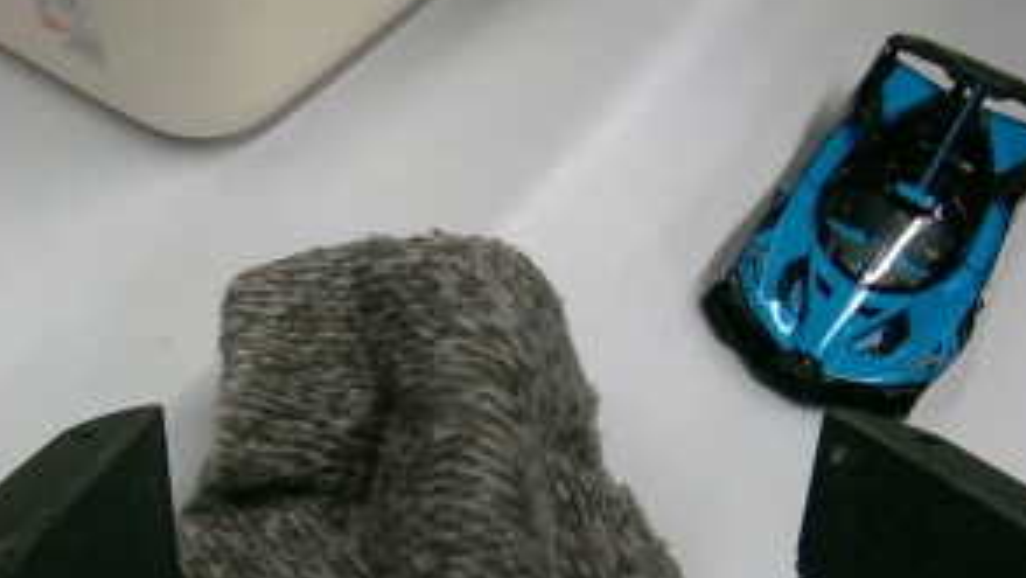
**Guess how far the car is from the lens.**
22.0 cm

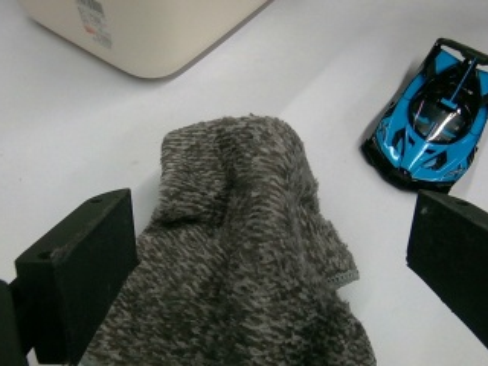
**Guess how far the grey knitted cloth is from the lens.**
11.7 cm

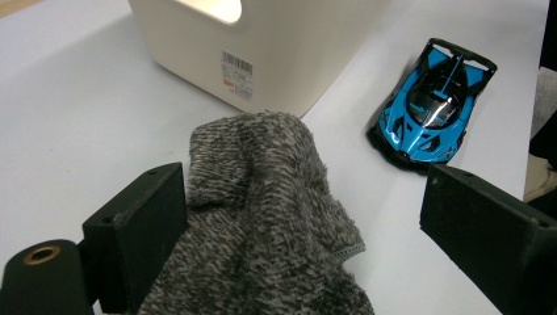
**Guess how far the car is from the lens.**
22.8 cm

